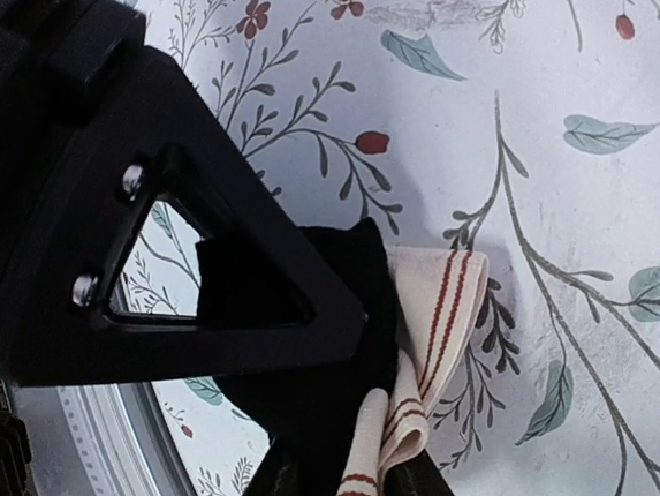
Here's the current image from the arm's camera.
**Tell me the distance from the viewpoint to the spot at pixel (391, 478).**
0.067m

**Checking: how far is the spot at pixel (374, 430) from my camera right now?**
0.073m

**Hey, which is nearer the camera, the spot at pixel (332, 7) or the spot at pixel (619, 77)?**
the spot at pixel (619, 77)

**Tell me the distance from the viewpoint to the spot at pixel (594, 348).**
0.083m

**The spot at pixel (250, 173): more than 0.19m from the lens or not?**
no

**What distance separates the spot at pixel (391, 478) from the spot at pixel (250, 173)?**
0.066m

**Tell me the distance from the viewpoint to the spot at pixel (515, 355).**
0.095m

